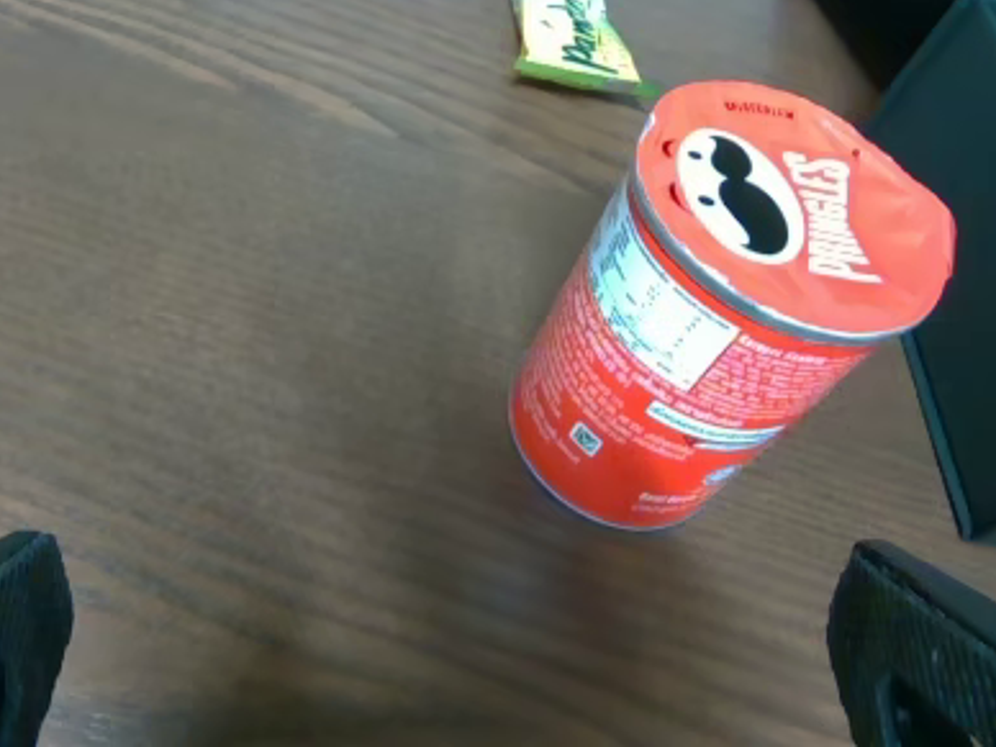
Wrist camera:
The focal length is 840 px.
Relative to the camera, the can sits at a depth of 16.0cm.
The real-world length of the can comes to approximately 11.6cm.
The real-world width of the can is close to 6.0cm.
